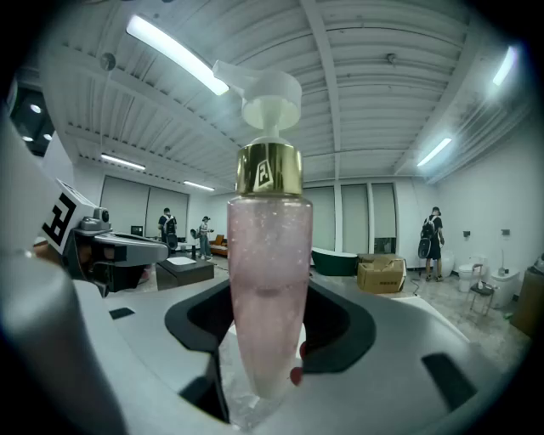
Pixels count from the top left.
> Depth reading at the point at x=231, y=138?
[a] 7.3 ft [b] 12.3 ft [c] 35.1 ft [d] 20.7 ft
[a] 7.3 ft
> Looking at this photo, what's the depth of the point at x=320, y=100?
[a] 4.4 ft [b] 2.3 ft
[a] 4.4 ft
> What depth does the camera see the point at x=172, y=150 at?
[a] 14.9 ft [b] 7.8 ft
[b] 7.8 ft
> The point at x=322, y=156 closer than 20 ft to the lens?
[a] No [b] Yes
[b] Yes
